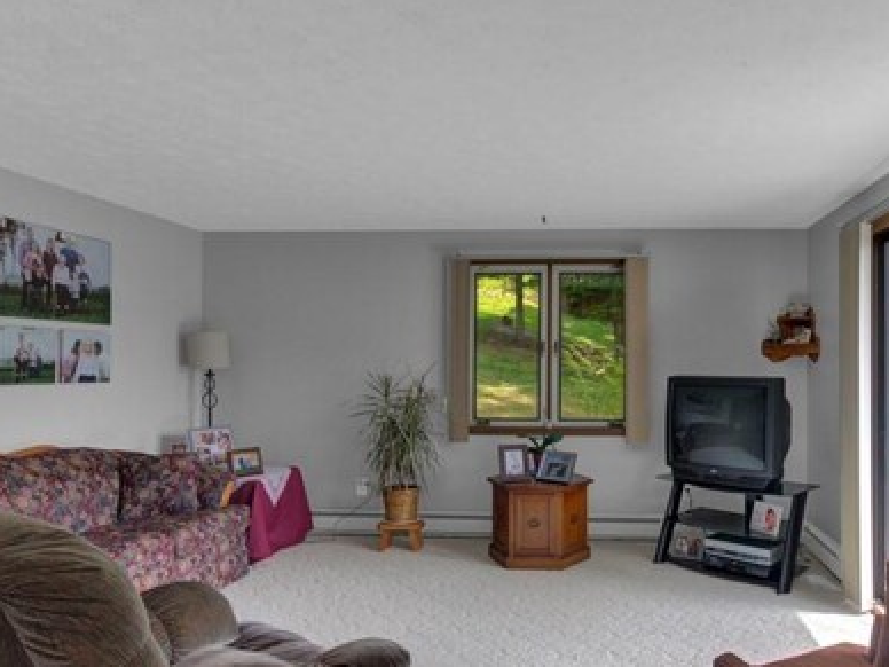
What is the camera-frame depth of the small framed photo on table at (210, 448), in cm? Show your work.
Edge pixels: (188, 445), (232, 445)
True size parallel to the image plane: about 30.8 cm
Size in the image = 232 - 188 = 44 px
Focal length: about 700 px
Depth = focal length * true size / size in the image = 700 * 30.8 / 44 = 490.0 cm
